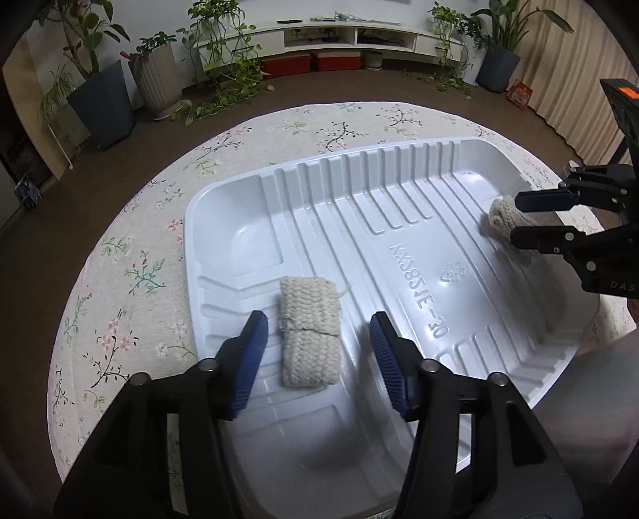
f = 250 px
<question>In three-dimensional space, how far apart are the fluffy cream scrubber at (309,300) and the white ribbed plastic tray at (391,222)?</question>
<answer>3.5 in</answer>
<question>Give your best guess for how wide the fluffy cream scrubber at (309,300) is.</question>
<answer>1.1 in</answer>
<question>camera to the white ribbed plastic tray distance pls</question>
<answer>6.8 in</answer>
